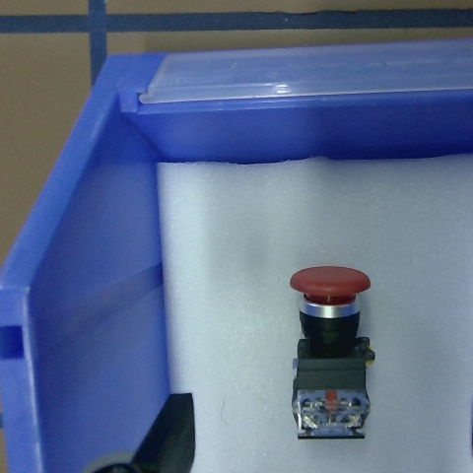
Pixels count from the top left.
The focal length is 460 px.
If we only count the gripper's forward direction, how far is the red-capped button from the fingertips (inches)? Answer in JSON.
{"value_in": 2.0}

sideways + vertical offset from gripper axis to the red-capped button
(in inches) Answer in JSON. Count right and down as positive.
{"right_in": -0.1, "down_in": -1.2}

